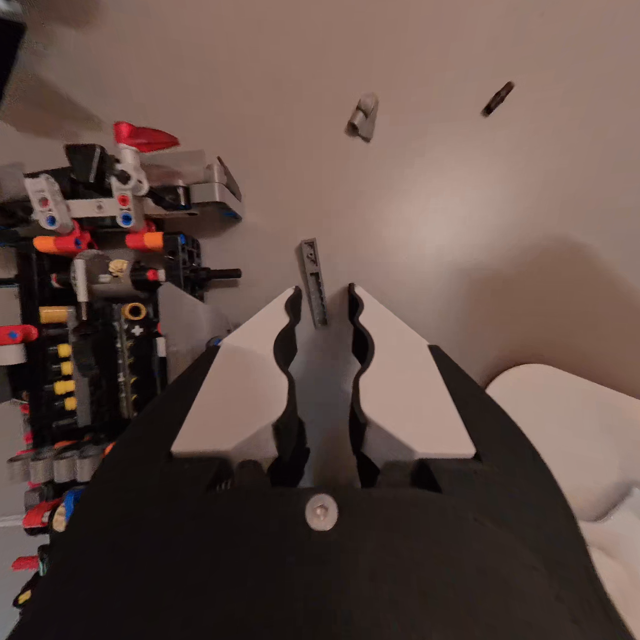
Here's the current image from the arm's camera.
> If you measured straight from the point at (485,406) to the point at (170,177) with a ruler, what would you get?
145 millimeters
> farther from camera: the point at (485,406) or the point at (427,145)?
The point at (427,145)
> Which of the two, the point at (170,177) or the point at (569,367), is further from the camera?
The point at (569,367)
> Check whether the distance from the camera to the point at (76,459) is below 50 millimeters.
No
